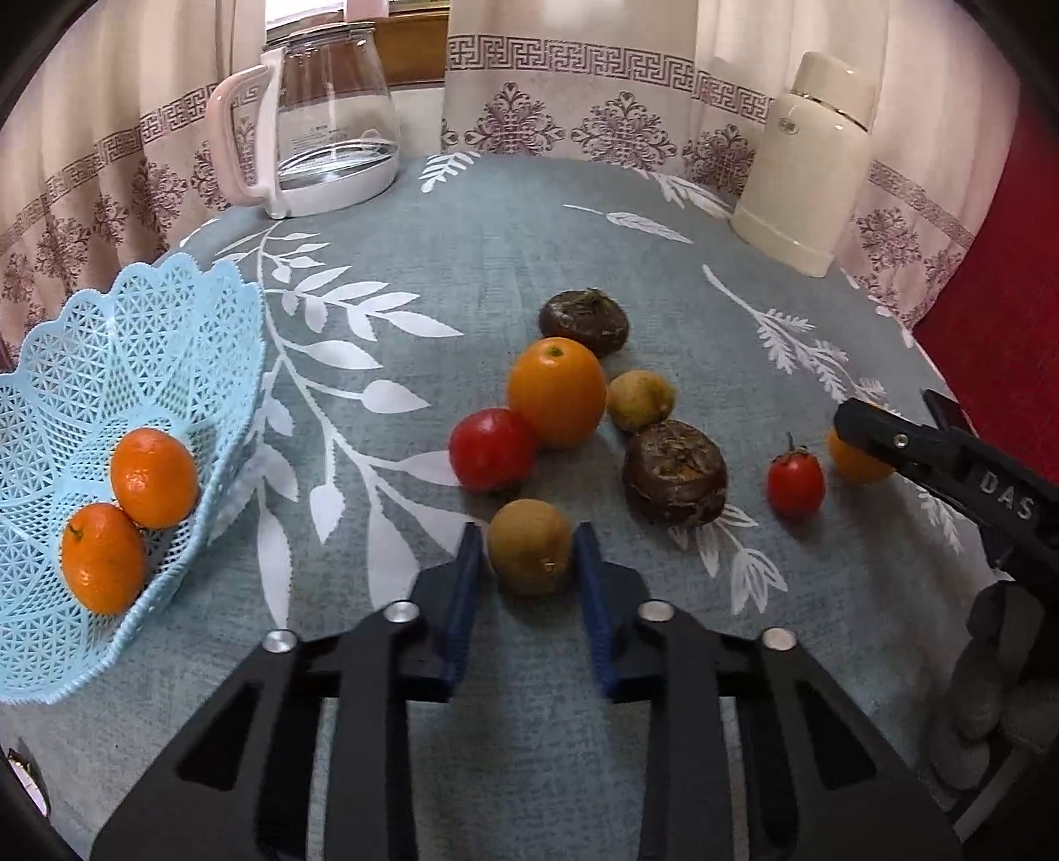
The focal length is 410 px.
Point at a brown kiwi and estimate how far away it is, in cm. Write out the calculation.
Pixel: (530, 547)
Endpoints: (488, 548), (572, 548)
Apparent size = 572 - 488 = 84 px
Actual size ≈ 2.4 cm
Distance = focal length · actual size / apparent size = 410 · 2.4 / 84 = 11.7 cm
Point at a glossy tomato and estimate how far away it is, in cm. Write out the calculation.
Pixel: (490, 449)
Endpoints: (450, 465), (534, 434)
Apparent size = √((534 - 450)² + (465 - 434)²) = 90 px
Actual size ≈ 2.9 cm
Distance = focal length · actual size / apparent size = 410 · 2.9 / 90 = 13.2 cm
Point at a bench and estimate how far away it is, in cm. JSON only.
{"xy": [504, 219], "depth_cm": 27.9}
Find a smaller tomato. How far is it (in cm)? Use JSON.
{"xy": [796, 484], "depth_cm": 13.0}
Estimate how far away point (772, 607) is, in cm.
11.8
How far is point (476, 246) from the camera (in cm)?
24.9
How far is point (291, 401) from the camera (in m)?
0.157
